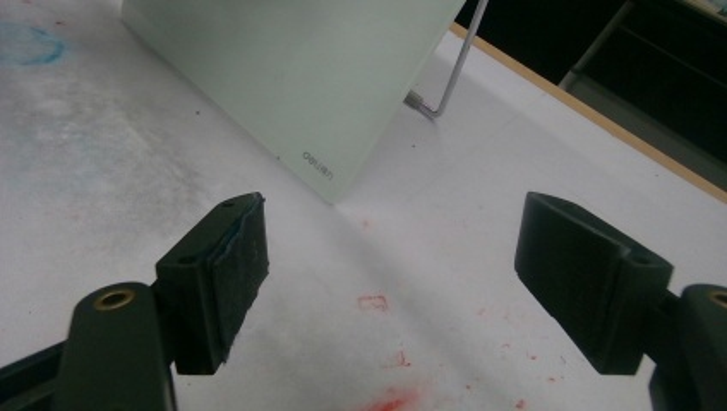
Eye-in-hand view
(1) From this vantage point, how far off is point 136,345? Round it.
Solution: 5 cm
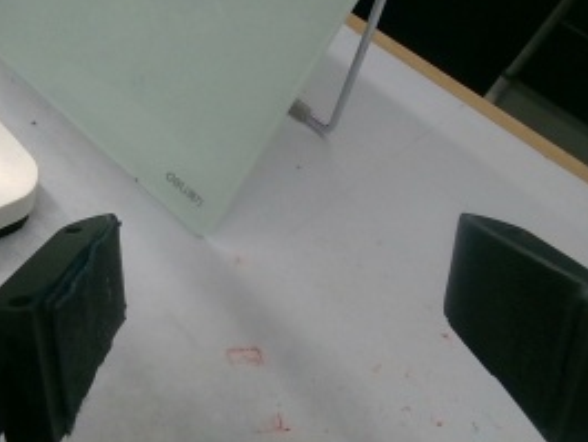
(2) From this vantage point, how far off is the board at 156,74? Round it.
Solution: 21 cm
